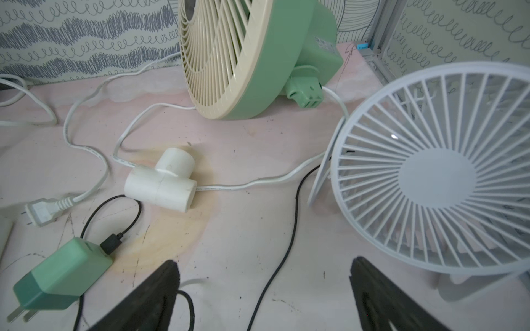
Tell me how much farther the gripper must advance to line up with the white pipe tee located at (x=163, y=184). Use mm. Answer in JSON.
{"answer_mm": 97}
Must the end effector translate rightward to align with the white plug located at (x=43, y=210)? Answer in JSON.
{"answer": false}
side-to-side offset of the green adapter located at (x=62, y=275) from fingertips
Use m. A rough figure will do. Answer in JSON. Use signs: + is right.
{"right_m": -0.16}
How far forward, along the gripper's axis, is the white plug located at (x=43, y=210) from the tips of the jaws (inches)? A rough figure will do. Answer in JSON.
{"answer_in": 4}
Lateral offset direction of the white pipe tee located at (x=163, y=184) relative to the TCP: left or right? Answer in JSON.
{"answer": "left"}
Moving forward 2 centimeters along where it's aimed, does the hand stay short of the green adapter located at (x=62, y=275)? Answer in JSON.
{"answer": true}
